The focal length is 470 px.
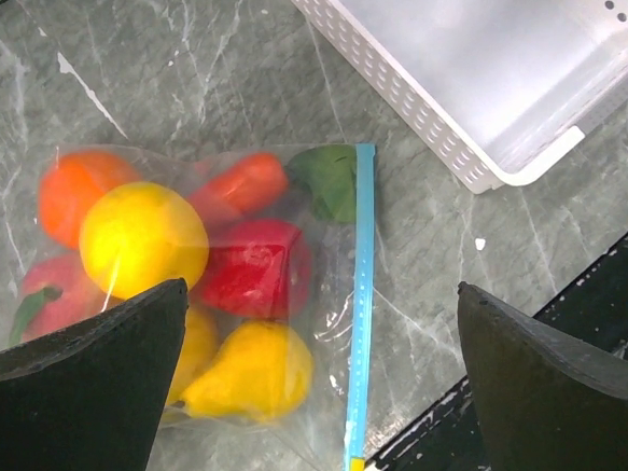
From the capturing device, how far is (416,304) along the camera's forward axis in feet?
1.229

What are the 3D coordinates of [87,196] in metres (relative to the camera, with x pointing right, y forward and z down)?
(-0.146, 0.308, -0.025)

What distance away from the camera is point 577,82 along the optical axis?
386mm

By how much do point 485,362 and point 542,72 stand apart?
1.174ft

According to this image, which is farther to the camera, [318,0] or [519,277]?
[519,277]

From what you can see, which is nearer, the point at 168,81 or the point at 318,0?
the point at 318,0

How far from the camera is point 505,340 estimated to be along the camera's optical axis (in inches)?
4.04

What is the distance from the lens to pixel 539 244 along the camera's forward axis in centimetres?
37.5

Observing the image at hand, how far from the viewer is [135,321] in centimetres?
11.4

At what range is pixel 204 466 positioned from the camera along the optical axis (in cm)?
36.8

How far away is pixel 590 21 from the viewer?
0.387 meters

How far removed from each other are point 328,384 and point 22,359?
1.003 ft

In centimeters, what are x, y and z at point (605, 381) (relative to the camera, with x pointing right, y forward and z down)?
(4.6, 7.1, 2.3)

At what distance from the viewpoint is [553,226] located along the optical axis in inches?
14.83

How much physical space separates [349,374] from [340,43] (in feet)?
0.880

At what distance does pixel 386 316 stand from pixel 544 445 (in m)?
0.293

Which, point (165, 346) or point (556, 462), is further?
point (165, 346)

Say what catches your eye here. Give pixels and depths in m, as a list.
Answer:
- food [143, 237]: 0.280 m
- table [207, 61]: 0.406 m
